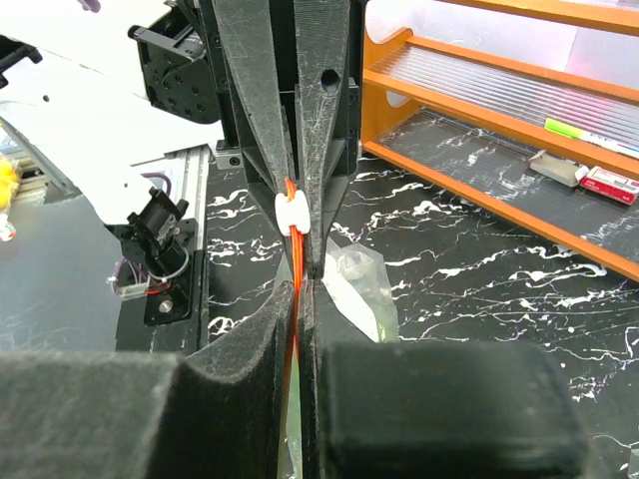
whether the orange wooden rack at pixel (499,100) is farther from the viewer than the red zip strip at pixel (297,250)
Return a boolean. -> true
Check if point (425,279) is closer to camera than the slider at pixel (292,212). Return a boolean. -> false
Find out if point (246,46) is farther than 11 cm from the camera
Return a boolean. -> true
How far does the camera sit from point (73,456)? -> 2.8 cm
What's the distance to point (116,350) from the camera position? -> 54.4 cm
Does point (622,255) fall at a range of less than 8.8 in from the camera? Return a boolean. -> false
